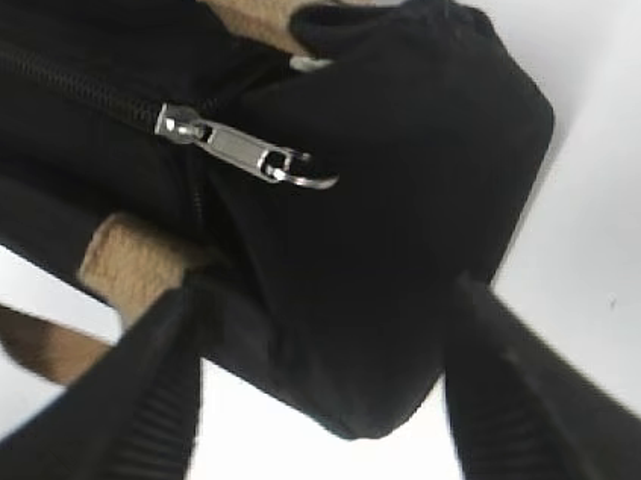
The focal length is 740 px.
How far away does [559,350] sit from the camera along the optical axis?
0.296 meters

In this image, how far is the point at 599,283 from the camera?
291 millimetres

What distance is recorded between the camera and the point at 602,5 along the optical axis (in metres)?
0.293

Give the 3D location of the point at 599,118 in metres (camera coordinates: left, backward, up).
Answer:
(-0.111, -0.293, 0.048)

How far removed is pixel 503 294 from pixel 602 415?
0.226 metres

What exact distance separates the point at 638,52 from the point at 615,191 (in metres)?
0.056

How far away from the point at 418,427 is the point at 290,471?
0.063 metres

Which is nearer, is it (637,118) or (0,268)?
(637,118)

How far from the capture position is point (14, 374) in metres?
0.393

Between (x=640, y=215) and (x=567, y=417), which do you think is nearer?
(x=567, y=417)

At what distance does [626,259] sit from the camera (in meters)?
0.288

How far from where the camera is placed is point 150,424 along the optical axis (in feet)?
0.309

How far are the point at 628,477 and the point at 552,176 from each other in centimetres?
24.2

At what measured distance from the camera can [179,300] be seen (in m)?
0.112

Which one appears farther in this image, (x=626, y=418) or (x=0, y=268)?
(x=0, y=268)

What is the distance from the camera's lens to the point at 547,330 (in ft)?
0.977

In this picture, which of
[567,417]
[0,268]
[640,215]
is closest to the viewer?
[567,417]

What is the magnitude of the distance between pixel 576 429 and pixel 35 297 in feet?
1.139

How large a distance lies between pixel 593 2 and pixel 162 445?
26.4 centimetres

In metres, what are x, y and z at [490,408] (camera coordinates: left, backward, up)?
(-0.022, -0.099, -0.022)

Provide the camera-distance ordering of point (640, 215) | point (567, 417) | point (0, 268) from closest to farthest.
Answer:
point (567, 417) < point (640, 215) < point (0, 268)

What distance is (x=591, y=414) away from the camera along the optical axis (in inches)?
3.26

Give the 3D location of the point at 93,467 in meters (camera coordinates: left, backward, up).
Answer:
(0.022, -0.074, -0.022)
